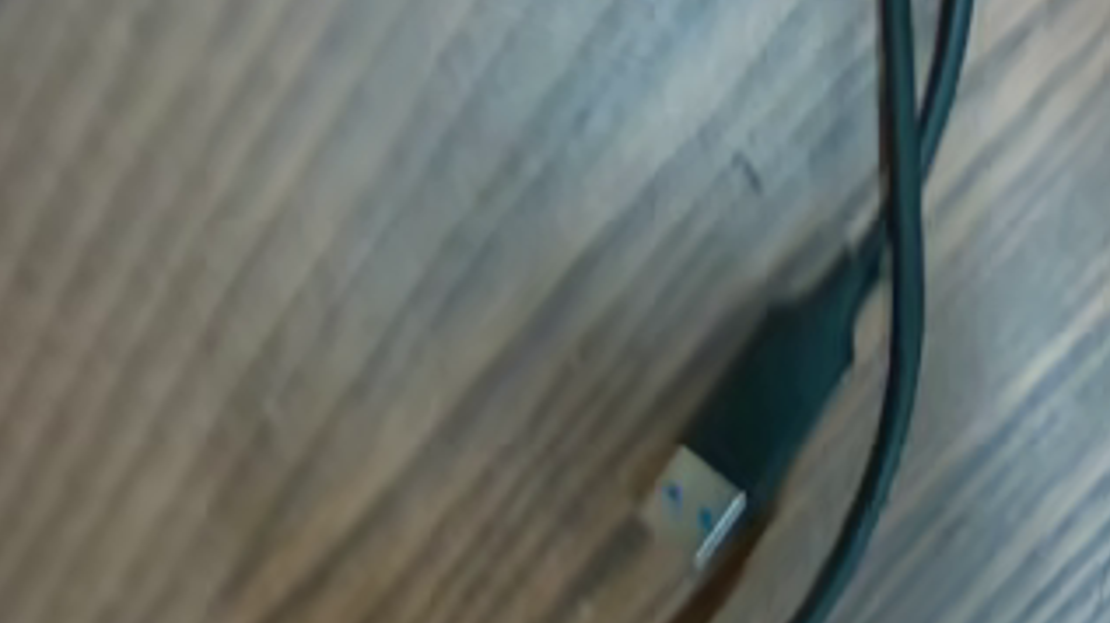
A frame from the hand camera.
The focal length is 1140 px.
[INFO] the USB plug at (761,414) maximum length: 0.051 m
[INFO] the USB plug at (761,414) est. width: 0.015 m
